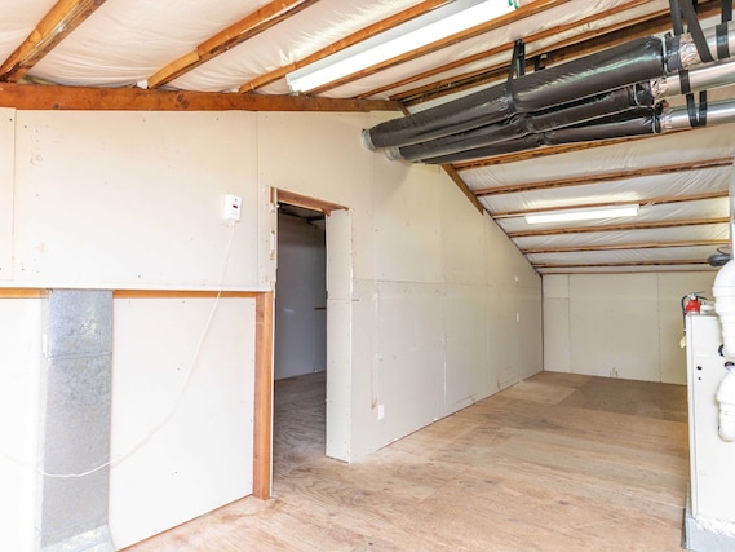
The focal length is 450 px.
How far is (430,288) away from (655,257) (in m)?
4.10

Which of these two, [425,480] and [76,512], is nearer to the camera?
[76,512]

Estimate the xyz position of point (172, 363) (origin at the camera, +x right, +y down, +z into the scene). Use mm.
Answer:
(-1067, 480, 2448)

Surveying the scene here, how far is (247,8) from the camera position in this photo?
6.04 ft

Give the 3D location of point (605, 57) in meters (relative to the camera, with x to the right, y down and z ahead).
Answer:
(1.23, -1.13, 2.40)

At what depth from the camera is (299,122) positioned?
3.19m

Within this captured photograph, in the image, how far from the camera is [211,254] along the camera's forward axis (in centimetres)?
258

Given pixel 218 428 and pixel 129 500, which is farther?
pixel 218 428

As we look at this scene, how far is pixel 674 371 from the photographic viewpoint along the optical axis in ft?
23.9

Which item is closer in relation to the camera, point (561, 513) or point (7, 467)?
point (7, 467)

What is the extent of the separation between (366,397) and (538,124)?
238 cm

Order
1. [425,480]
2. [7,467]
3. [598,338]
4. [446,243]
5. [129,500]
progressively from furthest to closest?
[598,338]
[446,243]
[425,480]
[129,500]
[7,467]

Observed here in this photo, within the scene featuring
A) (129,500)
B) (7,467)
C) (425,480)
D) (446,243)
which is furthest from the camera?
(446,243)

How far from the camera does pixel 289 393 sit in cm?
601

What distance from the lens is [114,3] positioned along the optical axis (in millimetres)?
1612

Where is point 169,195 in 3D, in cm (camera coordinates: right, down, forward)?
(-106, -43, 240)

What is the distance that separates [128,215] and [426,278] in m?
3.00

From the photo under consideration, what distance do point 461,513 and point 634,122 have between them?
2810 mm

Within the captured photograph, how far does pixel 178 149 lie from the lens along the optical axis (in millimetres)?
2446

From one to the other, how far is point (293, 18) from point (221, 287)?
145 cm

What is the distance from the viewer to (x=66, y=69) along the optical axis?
1.97 metres

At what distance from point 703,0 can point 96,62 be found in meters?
3.10

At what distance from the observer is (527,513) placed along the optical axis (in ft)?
9.06
